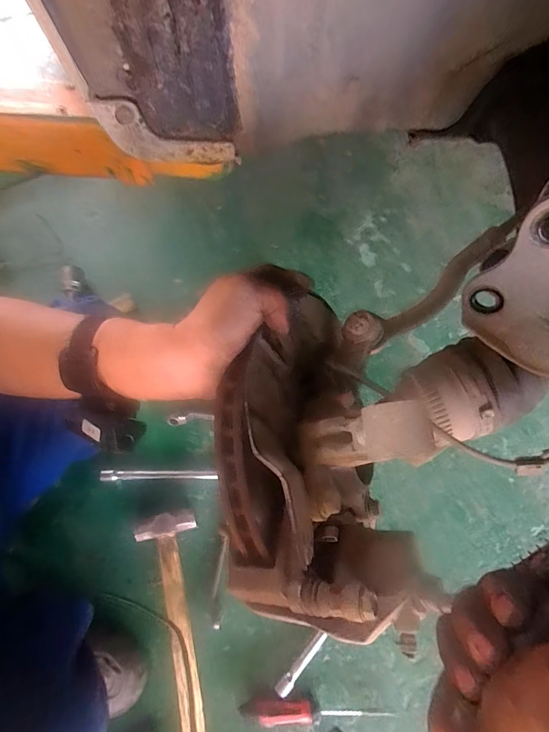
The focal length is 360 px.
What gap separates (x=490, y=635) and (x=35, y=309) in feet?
1.245

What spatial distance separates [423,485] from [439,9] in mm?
626

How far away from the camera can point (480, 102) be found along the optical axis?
47.5cm

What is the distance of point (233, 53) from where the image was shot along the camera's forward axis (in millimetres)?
383

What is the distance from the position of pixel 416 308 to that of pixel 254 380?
231mm

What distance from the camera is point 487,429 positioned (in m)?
0.315

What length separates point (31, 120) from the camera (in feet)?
1.799

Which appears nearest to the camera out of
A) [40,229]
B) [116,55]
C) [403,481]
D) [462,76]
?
[116,55]

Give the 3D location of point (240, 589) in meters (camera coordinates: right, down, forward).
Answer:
(-0.026, 0.172, 0.255)

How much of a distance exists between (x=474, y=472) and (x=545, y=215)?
55.9cm

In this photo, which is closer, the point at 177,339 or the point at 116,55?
the point at 177,339

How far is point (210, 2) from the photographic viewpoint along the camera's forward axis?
1.125 ft

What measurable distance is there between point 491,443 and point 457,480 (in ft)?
0.306

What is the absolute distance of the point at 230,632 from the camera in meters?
0.531

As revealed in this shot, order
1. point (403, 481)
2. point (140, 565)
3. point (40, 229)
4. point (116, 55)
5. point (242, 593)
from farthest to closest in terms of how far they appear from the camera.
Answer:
point (40, 229) > point (403, 481) > point (140, 565) > point (116, 55) > point (242, 593)

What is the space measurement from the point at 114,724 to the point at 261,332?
2.121ft

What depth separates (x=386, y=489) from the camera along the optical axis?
2.077 ft

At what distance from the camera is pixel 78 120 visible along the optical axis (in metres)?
0.548

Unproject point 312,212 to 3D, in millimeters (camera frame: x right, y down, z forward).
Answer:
(84, -344, 880)

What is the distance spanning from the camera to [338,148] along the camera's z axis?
0.942 m

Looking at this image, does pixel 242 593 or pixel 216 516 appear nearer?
pixel 242 593

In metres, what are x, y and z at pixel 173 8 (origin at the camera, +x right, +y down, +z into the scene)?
(-0.086, -0.295, 0.330)

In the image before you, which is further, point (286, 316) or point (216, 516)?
point (216, 516)
